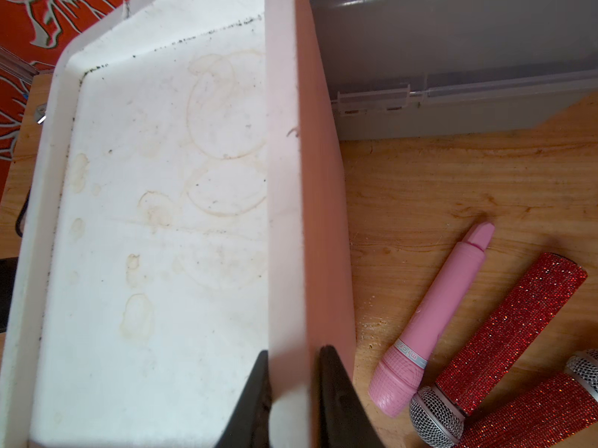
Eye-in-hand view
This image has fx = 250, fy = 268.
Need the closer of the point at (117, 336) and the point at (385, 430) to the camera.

point at (117, 336)

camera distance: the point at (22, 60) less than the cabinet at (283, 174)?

no

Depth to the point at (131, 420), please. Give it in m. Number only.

0.13

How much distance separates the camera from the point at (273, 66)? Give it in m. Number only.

0.10

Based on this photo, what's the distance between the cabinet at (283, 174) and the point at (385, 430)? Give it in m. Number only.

0.35

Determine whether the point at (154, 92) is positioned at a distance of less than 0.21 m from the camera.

yes

